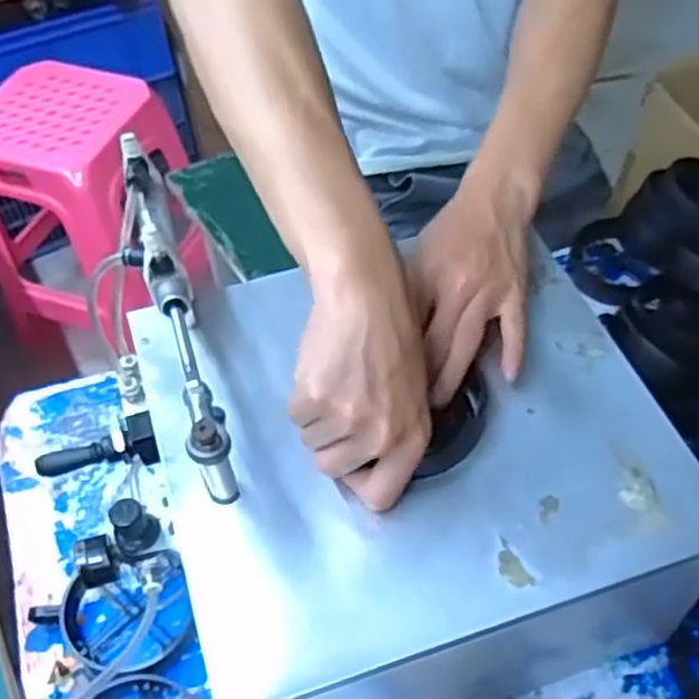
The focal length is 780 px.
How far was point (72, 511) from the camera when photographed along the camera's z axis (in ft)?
2.117

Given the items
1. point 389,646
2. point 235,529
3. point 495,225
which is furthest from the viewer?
point 495,225

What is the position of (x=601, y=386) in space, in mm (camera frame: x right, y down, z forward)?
(161, 27, 493)

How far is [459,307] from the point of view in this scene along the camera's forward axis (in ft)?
1.619

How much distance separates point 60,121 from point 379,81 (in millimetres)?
921

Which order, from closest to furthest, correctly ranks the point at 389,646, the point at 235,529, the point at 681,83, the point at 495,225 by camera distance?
the point at 389,646
the point at 235,529
the point at 495,225
the point at 681,83

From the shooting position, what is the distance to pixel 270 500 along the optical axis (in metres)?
0.454

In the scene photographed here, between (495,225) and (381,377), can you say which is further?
(495,225)

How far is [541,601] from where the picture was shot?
40.0 centimetres

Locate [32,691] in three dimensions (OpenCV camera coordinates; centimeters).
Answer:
(-22.7, 24.7, 53.6)

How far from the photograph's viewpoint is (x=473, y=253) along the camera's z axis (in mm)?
512

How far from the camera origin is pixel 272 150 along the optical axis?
44.5cm

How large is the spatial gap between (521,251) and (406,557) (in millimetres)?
225

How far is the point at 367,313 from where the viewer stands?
41.1cm

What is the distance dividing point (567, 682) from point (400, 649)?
0.629 feet

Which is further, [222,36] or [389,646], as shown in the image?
[222,36]

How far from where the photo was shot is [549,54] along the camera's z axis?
0.569 metres

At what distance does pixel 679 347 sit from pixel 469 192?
0.276 meters

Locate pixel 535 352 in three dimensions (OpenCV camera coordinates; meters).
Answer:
(0.123, 0.006, 0.512)

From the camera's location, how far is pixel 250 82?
45.3cm

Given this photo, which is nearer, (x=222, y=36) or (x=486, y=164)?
(x=222, y=36)

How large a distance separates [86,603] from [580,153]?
0.758 m

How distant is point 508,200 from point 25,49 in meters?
1.534
